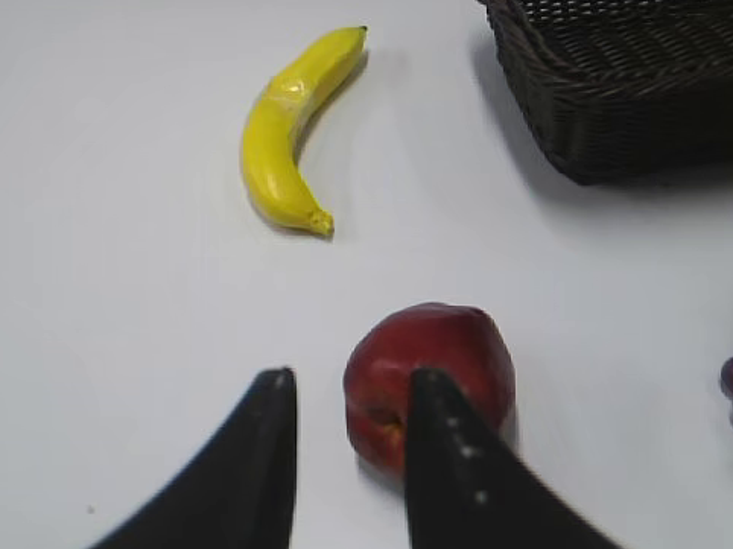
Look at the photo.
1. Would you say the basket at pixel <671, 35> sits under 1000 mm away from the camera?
Yes
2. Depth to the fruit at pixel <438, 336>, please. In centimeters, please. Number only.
30.9
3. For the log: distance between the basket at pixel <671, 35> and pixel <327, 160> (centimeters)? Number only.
25.1
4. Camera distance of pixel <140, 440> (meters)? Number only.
0.358
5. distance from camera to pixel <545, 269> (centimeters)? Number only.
40.3
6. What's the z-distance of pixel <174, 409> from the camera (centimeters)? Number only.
36.6
